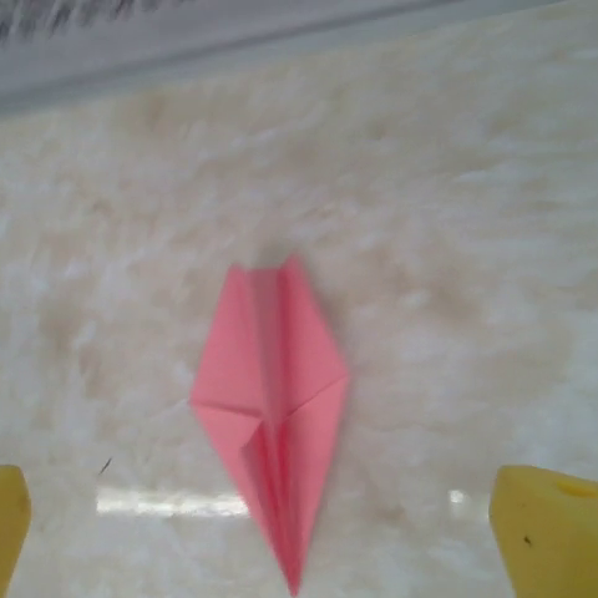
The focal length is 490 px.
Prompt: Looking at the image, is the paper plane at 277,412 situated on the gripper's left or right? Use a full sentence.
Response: To bring the tool in line with the paper plane at 277,412, nudge it right.

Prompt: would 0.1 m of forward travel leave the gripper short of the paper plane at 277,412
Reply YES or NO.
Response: YES.

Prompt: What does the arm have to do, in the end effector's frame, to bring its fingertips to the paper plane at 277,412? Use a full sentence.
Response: Using the gripper's own axes, the move from the fingertips to the paper plane at 277,412 is 0.012 m to the right, 0.122 m down and 0.178 m forward.

